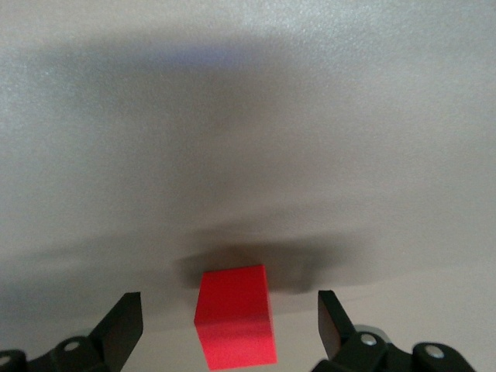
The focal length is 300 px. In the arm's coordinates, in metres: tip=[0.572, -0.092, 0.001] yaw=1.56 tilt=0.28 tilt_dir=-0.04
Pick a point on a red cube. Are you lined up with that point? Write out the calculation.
Red cube: at (233, 317)
Where the gripper would land: (230, 296)
Error right in the image ≈ 0.004 m
Error up in the image ≈ 0.012 m (measured parallel to the ground, though from here the point appears below the landing spot)
Image right, in the arm's axes = (cos(yaw), sin(yaw)) = (cos(1.56), sin(1.56)) = (0.011, 1.000)
Image up, in the arm's axes = (-sin(yaw), cos(yaw)) = (-1.000, 0.011)
Move = error right · image right + error up · image up = 0.004 · (0.011, 1.000) + 0.012 · (-1.000, 0.011) = (-0.012, 0.004) m
Target = tip + move = (0.572, -0.092) + (-0.012, 0.004) = (0.560, -0.088) m
Length of the move = √((-0.012)² + 0.004²) = 0.013 m
Lined up (within 0.02 m)? 0.013 < 0.02, so yes
